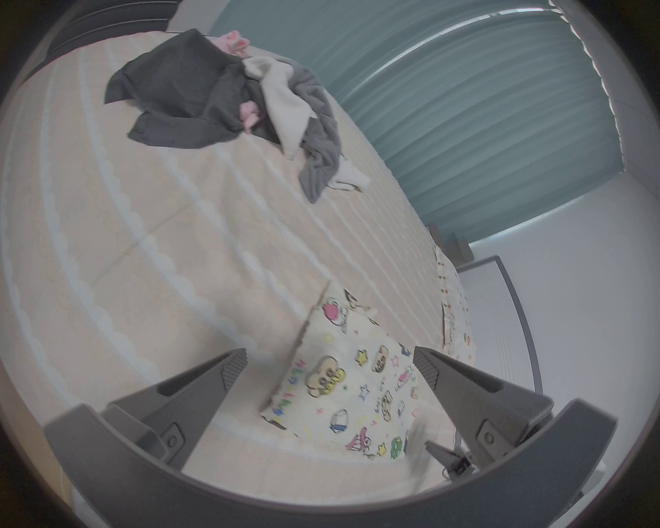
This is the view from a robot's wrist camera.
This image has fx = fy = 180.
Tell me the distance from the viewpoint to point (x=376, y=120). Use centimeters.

~105 cm

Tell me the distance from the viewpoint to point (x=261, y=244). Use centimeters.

~22 cm

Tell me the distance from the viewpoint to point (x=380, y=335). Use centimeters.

~26 cm

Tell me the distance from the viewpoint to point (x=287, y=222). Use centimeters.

~27 cm

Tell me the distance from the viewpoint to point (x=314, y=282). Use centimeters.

~26 cm

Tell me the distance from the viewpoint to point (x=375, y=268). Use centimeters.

~41 cm

